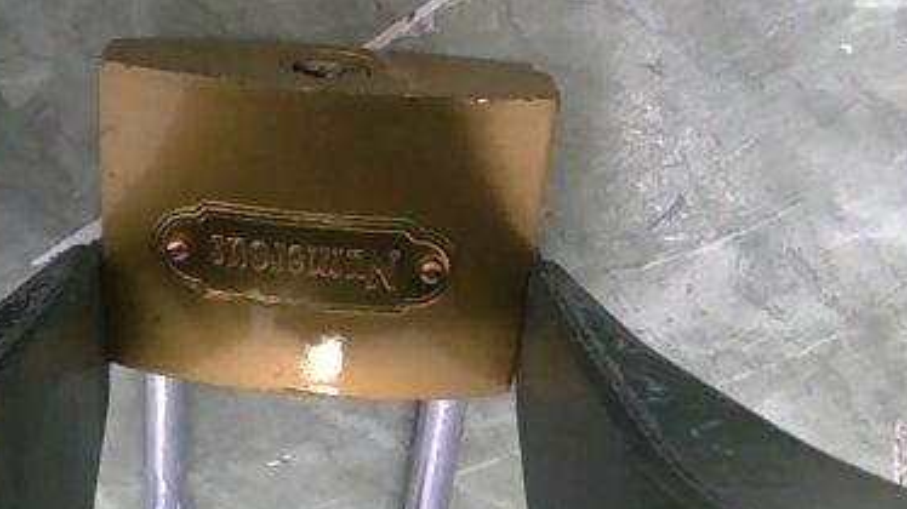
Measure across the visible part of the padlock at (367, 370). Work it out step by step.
Actual size ≈ 3.6 cm
Edges: (132, 366), (513, 374)
Size in the image = √((513 - 132)² + (374 - 366)²) = 381 px
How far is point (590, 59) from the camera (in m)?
0.138
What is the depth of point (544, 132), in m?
0.123
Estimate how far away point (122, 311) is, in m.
0.132
